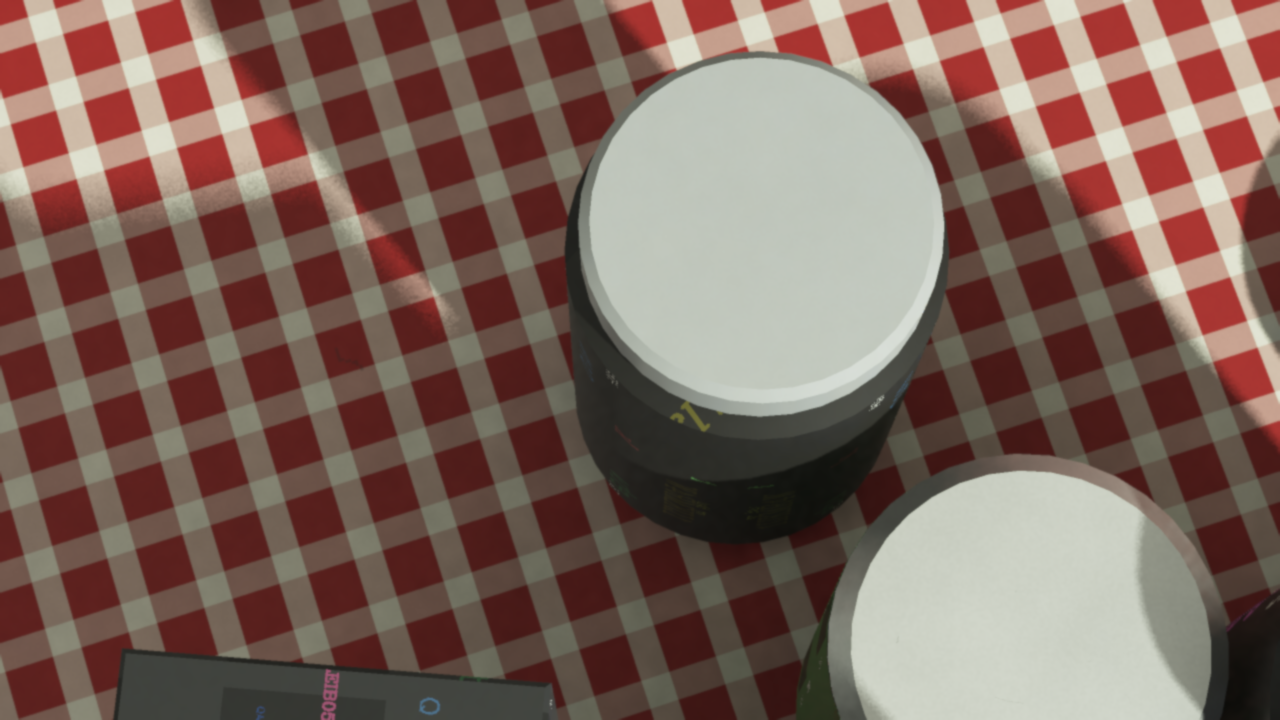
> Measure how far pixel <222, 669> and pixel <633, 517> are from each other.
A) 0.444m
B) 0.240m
B
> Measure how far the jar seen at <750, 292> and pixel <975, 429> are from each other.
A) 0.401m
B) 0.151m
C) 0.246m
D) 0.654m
B
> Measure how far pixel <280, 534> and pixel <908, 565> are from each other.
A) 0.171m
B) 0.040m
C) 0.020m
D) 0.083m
A
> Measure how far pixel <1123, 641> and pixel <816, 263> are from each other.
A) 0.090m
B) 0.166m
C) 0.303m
A
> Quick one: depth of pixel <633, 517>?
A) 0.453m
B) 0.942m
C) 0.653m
C
